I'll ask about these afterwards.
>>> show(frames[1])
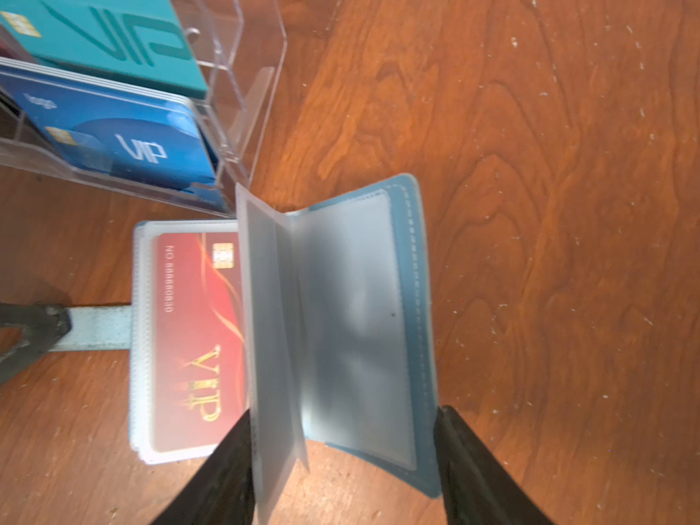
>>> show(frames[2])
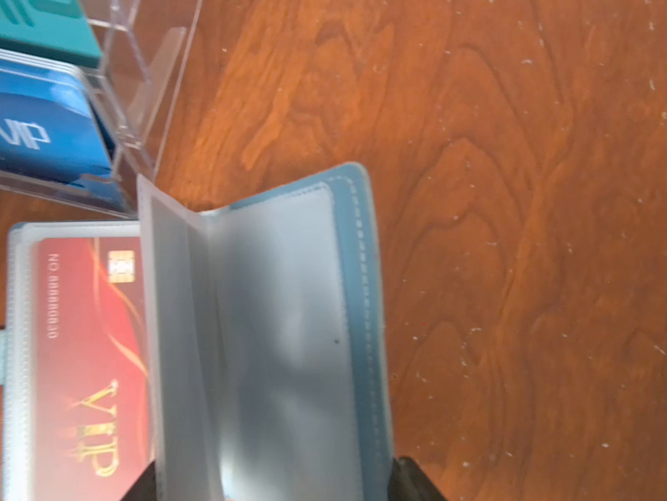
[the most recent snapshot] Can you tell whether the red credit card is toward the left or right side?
Left.

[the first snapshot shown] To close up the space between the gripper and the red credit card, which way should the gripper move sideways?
Left.

